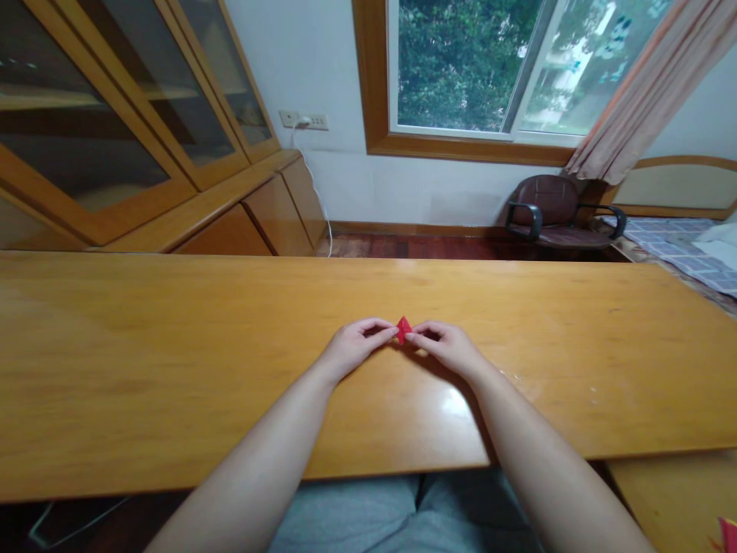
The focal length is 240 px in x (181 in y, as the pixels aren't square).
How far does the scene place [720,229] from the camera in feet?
3.43

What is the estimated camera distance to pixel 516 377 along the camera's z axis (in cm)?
34.4

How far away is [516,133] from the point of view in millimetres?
1227

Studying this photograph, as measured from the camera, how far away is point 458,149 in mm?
1401

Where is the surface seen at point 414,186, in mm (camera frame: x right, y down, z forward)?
(330, -845, 1662)

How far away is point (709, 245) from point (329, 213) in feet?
7.87

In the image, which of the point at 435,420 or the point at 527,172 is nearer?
the point at 435,420

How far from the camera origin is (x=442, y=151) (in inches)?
56.65

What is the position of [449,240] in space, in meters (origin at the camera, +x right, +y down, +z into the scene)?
(0.670, -0.393, 1.886)

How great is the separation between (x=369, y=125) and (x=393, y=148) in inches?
7.40

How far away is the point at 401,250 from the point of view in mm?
1820

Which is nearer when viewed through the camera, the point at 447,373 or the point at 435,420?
the point at 435,420

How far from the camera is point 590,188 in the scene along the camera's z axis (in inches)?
50.45

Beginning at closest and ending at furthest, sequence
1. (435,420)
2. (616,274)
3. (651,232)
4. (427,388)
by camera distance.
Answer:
(435,420) → (427,388) → (616,274) → (651,232)

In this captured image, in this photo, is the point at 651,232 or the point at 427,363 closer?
the point at 427,363

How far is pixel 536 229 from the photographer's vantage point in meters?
1.13

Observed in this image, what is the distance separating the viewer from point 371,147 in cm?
149.4

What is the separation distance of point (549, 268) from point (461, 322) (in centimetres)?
35.2

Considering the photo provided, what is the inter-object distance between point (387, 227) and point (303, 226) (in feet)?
2.08

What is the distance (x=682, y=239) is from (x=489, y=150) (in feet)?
4.48

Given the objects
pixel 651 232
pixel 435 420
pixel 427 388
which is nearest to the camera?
pixel 435 420

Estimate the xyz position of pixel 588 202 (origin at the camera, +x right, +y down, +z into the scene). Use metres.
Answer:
(1.457, -0.668, 1.317)

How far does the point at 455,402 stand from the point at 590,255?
211.2 cm
